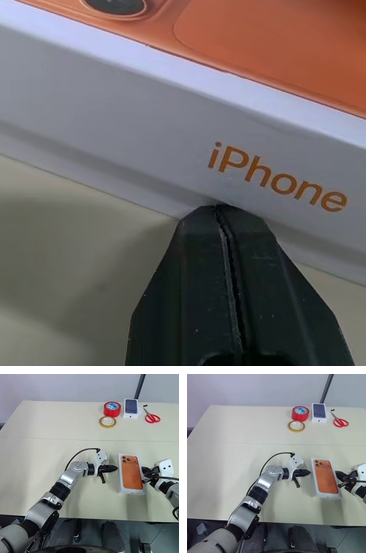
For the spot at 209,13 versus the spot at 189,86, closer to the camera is the spot at 189,86.
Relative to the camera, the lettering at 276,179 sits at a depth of 8.4 cm.
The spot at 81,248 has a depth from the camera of 9.9 cm.
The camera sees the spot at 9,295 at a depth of 9.0 cm.
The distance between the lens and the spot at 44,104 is 8.9 cm.
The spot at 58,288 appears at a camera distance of 9.2 cm.
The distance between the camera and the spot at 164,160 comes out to 9.0 cm.
